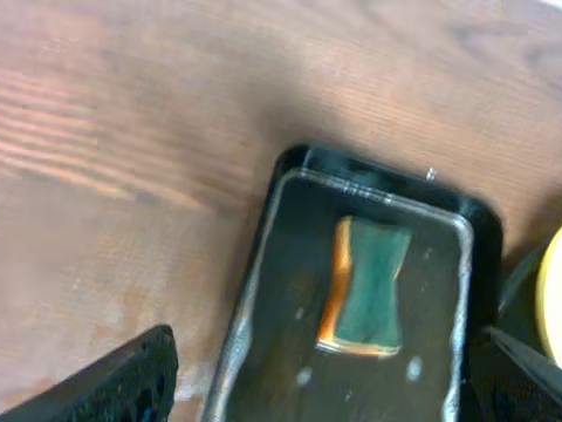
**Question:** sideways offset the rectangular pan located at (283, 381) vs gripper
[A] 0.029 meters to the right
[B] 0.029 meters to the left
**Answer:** [B] 0.029 meters to the left

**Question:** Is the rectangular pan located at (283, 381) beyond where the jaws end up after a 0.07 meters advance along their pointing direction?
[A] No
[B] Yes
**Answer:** [B] Yes

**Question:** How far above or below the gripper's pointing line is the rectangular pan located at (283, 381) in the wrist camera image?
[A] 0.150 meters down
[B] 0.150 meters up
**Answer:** [A] 0.150 meters down

